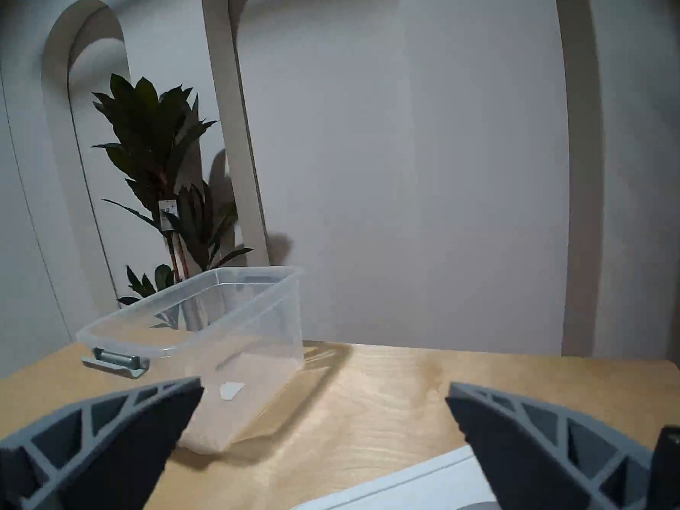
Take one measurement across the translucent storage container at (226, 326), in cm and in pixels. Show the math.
Real size ≈ 23.8 cm
Edge pixels: (162, 290), (278, 390)
Size in the image = √((278 - 162)² + (390 - 290)²) = 153 px
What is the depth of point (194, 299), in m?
0.62
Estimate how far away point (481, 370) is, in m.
0.52
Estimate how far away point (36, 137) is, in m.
2.06
